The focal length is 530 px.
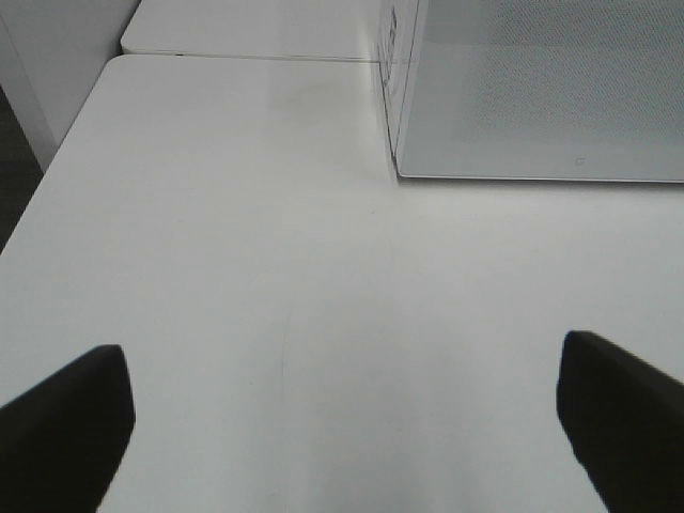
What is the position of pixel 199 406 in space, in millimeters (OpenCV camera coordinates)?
(-100, 124, 378)

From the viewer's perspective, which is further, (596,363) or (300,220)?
(300,220)

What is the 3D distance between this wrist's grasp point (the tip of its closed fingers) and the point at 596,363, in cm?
5.3

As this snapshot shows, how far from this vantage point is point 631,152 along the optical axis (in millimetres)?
519

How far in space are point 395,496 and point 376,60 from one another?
55.0 cm

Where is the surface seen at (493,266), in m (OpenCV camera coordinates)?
(0.138, 0.030, 0.474)

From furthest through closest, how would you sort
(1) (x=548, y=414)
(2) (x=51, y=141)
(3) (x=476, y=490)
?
(2) (x=51, y=141) > (1) (x=548, y=414) > (3) (x=476, y=490)

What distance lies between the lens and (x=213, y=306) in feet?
1.435

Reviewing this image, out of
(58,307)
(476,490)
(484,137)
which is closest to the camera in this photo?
(476,490)

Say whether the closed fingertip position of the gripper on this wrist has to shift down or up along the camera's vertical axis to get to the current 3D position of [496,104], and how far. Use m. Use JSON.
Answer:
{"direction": "up", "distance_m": 0.148}

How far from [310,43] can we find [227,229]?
0.365 meters

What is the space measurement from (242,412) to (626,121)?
1.388 feet

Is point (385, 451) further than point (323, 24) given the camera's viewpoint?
No

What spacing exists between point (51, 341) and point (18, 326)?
0.033 meters

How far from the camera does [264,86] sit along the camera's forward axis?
0.664 metres

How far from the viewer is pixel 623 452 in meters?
0.097

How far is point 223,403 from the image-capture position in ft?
1.250

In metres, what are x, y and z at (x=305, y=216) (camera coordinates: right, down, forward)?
(-0.034, -0.016, 0.512)

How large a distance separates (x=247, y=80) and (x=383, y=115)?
0.183 metres

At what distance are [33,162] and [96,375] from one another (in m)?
0.699

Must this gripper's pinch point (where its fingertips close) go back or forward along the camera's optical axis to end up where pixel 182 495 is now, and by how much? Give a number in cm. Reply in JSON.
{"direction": "forward", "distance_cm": 21.8}

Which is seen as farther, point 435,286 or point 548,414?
point 435,286

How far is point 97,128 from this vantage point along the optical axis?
1.950ft

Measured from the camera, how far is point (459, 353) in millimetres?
416

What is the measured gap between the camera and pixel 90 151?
1.864 feet

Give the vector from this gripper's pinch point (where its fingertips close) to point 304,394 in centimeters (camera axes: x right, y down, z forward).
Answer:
(-2.6, 8.7, 26.7)

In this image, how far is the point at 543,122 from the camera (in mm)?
493
